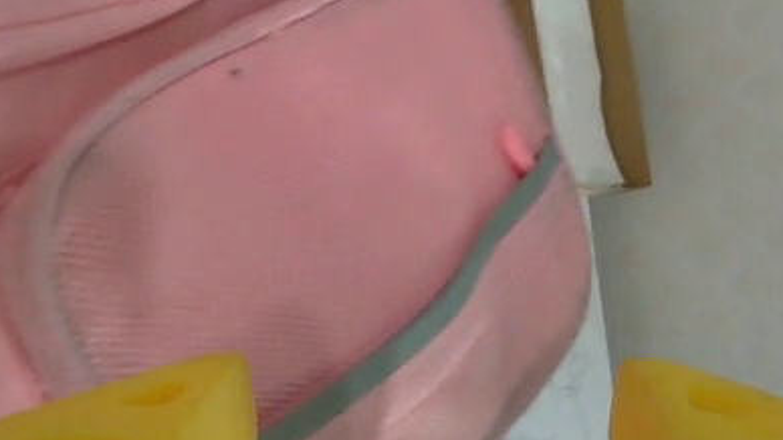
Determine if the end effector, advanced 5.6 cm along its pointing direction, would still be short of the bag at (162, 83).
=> yes
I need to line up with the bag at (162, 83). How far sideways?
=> That's 6.4 cm left.
